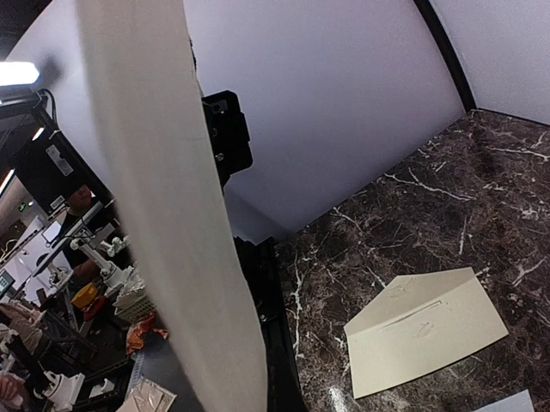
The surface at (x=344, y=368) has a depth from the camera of 377 millimetres.
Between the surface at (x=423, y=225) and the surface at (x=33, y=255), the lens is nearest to the surface at (x=423, y=225).
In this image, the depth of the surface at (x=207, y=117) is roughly 225 millimetres.
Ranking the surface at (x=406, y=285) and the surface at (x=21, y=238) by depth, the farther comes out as the surface at (x=21, y=238).
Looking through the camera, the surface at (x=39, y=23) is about 520 millimetres away.
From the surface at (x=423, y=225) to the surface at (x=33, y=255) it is 4331 millimetres.
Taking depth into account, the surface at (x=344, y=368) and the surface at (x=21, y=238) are 4741 millimetres apart.
